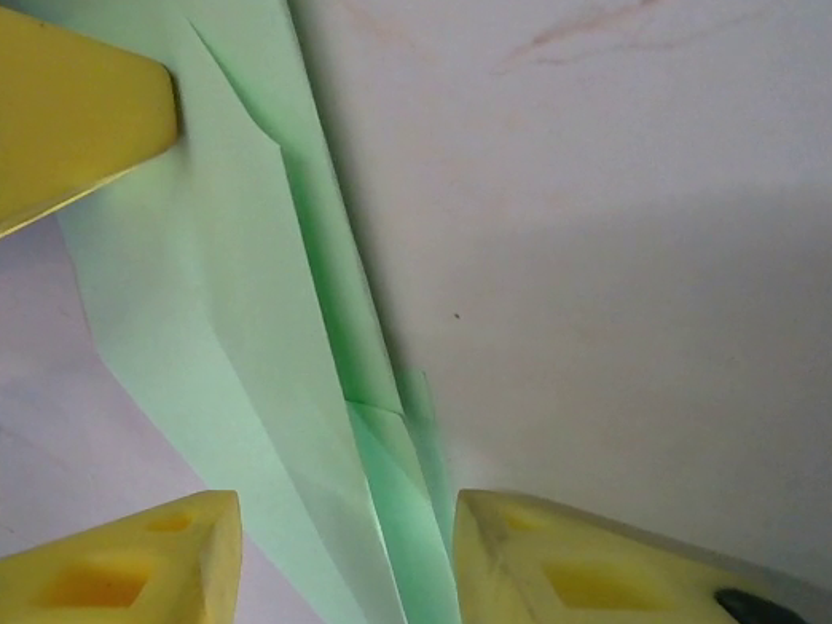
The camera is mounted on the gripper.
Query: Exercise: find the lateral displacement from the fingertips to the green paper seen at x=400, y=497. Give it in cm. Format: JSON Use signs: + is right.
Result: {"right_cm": 0.9}
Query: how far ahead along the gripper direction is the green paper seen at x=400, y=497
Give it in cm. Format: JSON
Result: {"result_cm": 1.3}
